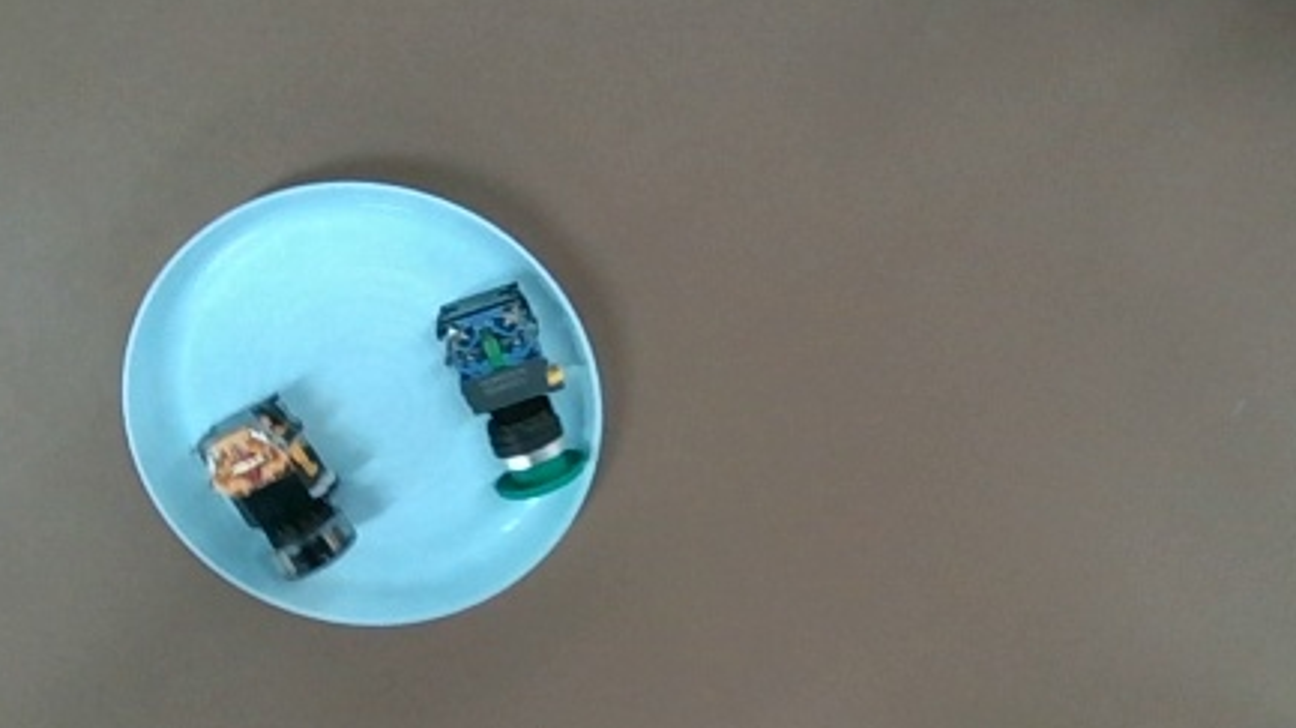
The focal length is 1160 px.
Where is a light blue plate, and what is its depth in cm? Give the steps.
Pixel: (306, 295)
Opposite edges: (124, 404), (600, 404)
Span in the image = 600 - 124 = 476 px
Real span ≈ 18.4 cm
Distance from the camera = focal length * real span / span in the image = 1160 * 18.4 / 476 = 44.8 cm
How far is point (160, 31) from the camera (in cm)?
40.8
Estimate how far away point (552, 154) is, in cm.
43.4
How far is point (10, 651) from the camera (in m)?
0.503
